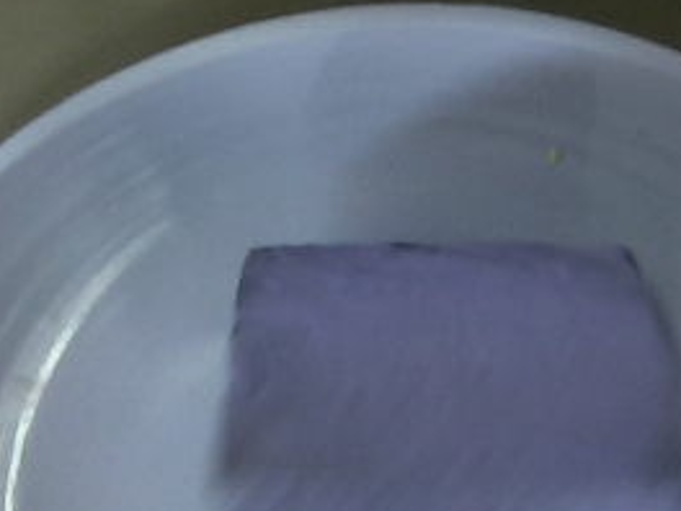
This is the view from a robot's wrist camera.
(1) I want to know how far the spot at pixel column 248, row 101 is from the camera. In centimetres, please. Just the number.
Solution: 19.1
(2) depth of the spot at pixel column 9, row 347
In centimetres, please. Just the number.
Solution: 20.6
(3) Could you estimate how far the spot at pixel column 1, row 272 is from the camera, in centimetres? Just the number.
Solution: 19.7
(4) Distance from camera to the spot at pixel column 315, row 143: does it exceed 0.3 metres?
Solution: nope
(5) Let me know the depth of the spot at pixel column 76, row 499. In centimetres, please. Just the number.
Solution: 21.9
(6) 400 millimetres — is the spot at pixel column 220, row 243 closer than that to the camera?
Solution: yep
